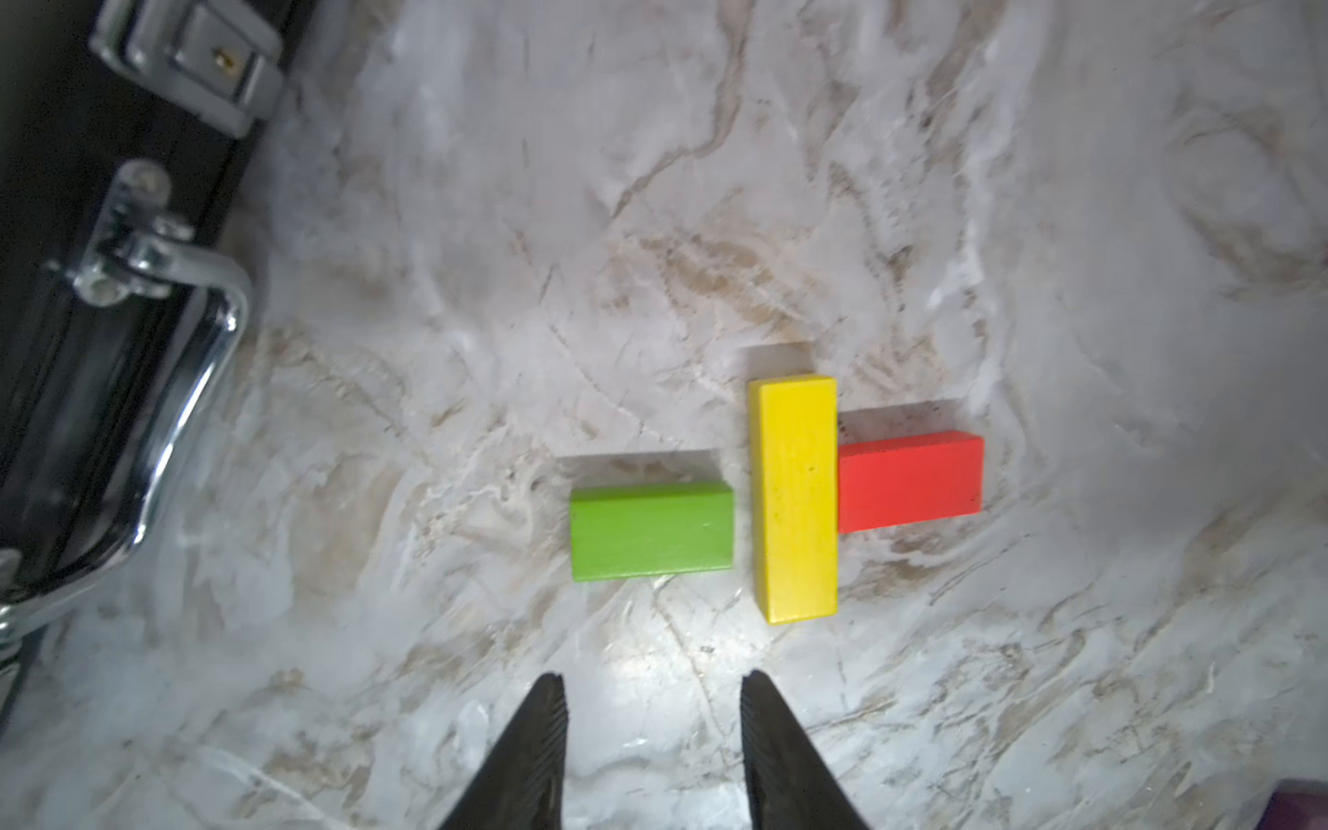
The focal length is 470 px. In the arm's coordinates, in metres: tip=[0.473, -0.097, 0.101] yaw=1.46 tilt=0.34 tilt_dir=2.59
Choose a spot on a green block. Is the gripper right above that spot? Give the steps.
Green block: at (657, 528)
Where the gripper would land: (625, 543)
Offset right in the image ≈ 0.012 m
Offset up in the image ≈ 0.004 m
Image right, in the arm's axes = (cos(yaw), sin(yaw)) = (cos(1.46), sin(1.46)) = (0.111, 0.994)
Image up, in the arm's axes = (-sin(yaw), cos(yaw)) = (-0.994, 0.111)
Move = offset right * image right + offset up * image up = 0.012 * (0.111, 0.994) + 0.004 * (-0.994, 0.111) = (-0.003, 0.012) m
Target = tip + move = (0.473, -0.097) + (-0.003, 0.012) = (0.470, -0.085) m
Length of the move = sqrt((-0.003)^2 + 0.012^2) = 0.012 m
Lined up (within 0.02 m)? 0.012 < 0.02, so yes
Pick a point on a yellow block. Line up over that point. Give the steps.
Yellow block: at (795, 425)
Where the gripper would land: (625, 543)
Offset right in the image ≈ 0.062 m
Offset up in the image ≈ 0.039 m
Image right, in the arm's axes = (cos(yaw), sin(yaw)) = (cos(1.46), sin(1.46)) = (0.111, 0.994)
Image up, in the arm's axes = (-sin(yaw), cos(yaw)) = (-0.994, 0.111)
Move = offset right * image right + offset up * image up = 0.062 * (0.111, 0.994) + 0.039 * (-0.994, 0.111) = (-0.032, 0.066) m
Target = tip + move = (0.473, -0.097) + (-0.032, 0.066) = (0.441, -0.031) m
Length of the move = sqrt((-0.032)^2 + 0.066^2) = 0.073 m
Lined up before moving (within 0.02 m)? 0.073 >= 0.02, so no
